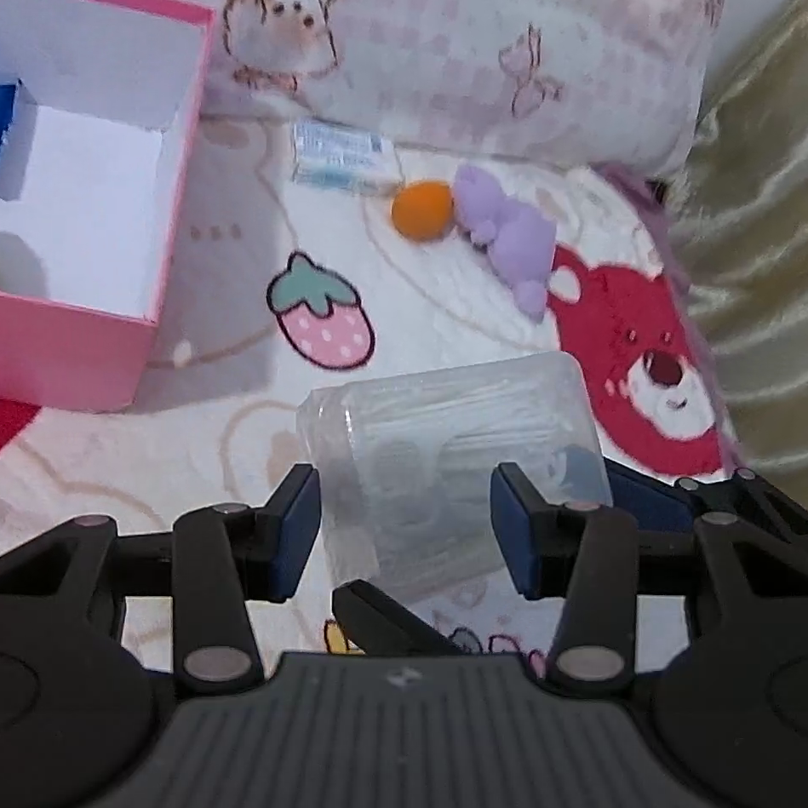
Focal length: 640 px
(1) How wide must the gripper open to fit around the orange ball? Round it.
Solution: 4 cm
(2) Grasp planning: width of the strawberry located at (318, 311)? Round it.
Solution: 8 cm
(3) Estimate, in the real 3D scene, the distance from the pink box located at (77, 211) to the orange ball located at (423, 207). Round it.
Solution: 23 cm
(4) Pick the farther one: the orange ball or the pink box.
Solution: the orange ball
